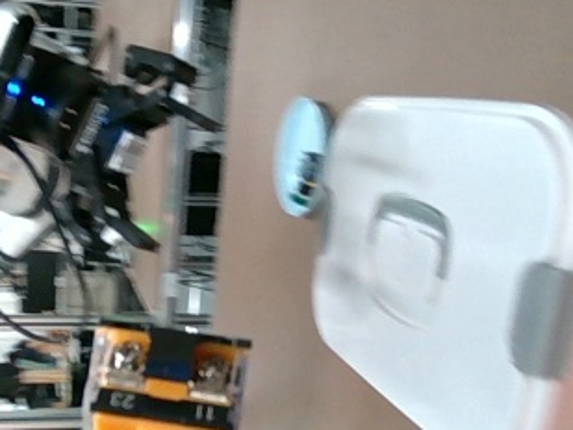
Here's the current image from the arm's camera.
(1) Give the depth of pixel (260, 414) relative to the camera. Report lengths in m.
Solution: roughly 1.330 m
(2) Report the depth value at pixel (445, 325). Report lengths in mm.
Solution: roughly 520 mm
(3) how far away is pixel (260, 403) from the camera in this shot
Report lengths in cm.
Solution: roughly 133.4 cm
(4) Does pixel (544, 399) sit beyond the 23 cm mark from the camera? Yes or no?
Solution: yes
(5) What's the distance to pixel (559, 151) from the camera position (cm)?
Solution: roughly 43.5 cm
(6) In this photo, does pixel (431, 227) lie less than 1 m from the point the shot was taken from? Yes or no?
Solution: yes
